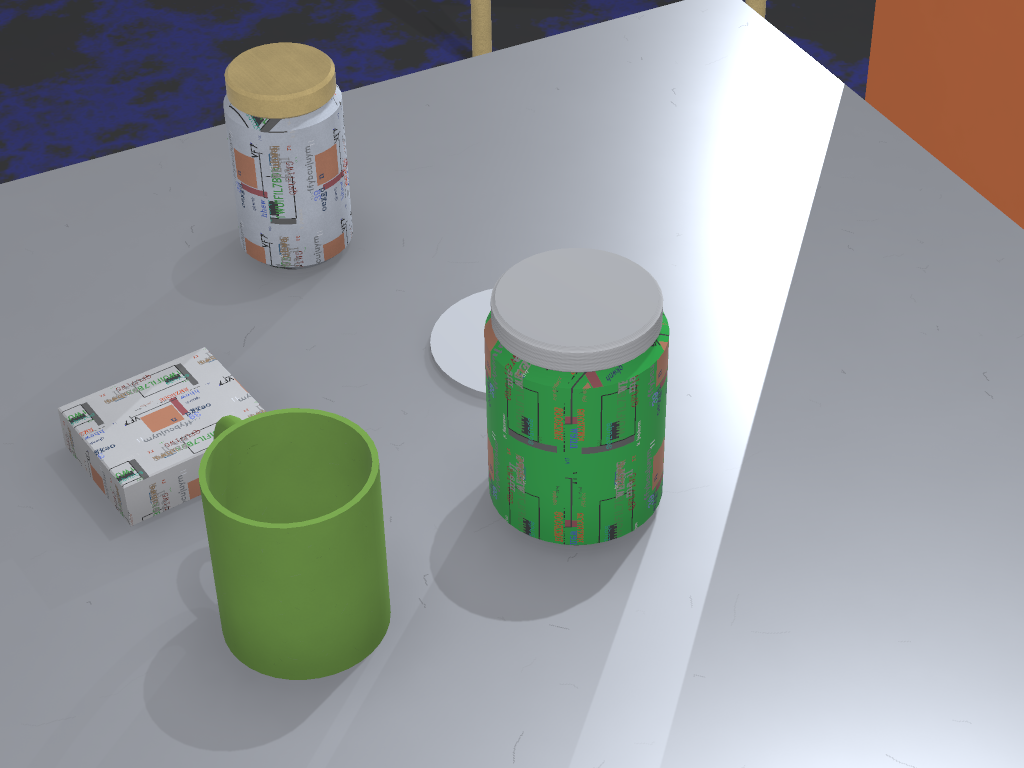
Of the mug located at (297, 570) and the surface at (845, 374), which sits deeper in the scene? Reply in plain English. The surface at (845, 374) is further.
What distance is the jar located at (576, 395) from the camera at? I need it in meters. Reply in plain English. It's about 0.915 m away.
Is distance camera to the surface at (597, 406) smaller than 0.4 m? Return a boolean. false
Tell me the distance between the mug located at (297, 570) and the box located at (153, 432). I need it in meters. Reply in plain English. Just about 0.173 m.
How far is the jar located at (576, 395) located from the surface at (335, 115)? I need it in meters. Reply in plain English. Close to 0.282 m.
Which is the more distant of the surface at (395, 682) and the surface at (293, 106)? Reply in plain English. My answer is the surface at (293, 106).
